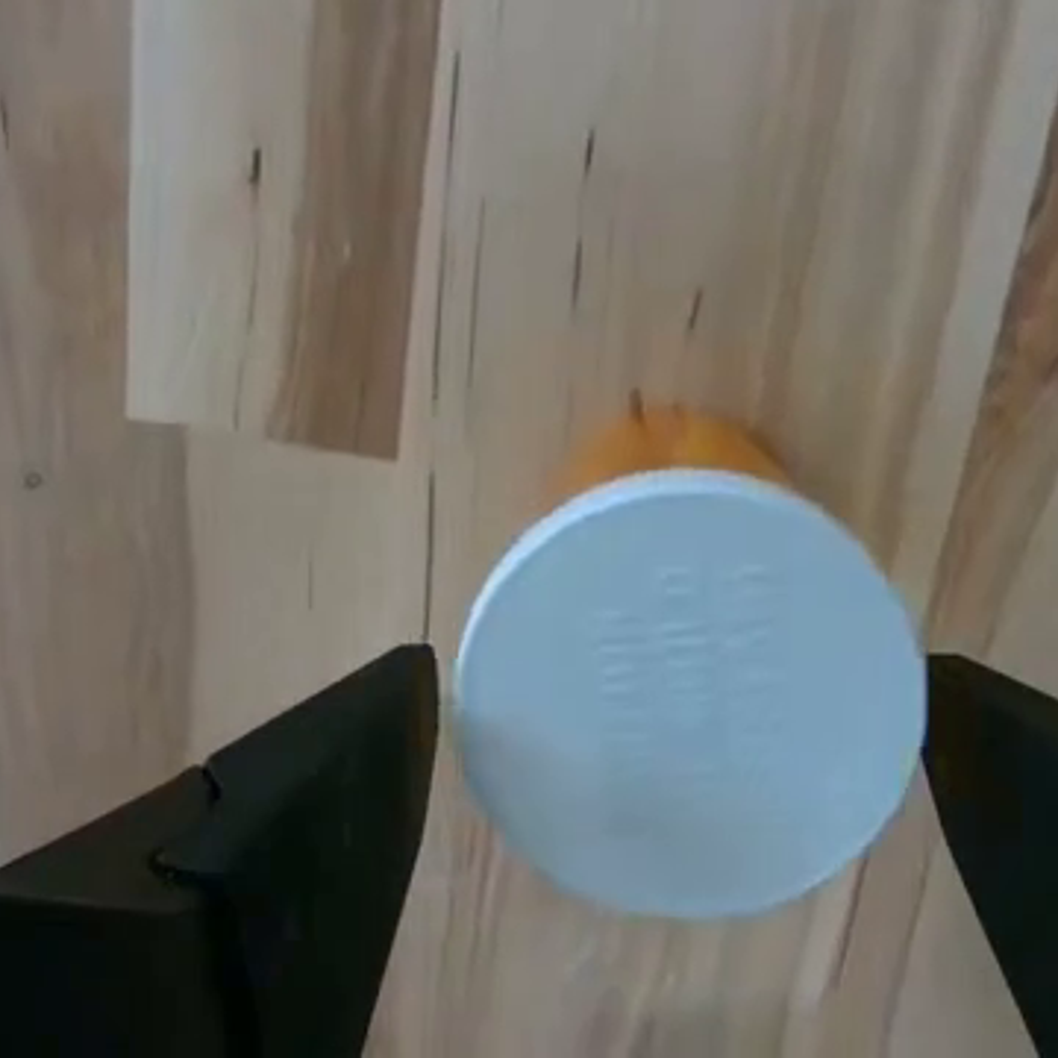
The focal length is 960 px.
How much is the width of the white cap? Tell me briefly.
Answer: From the image, the width of the white cap is estimated at 45 mm.
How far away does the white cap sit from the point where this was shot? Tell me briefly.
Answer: The estimated depth of the white cap from the camera is 91 mm.
